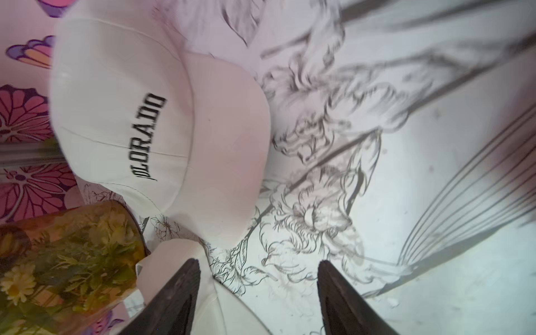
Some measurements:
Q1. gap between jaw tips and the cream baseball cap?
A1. 5.3 inches

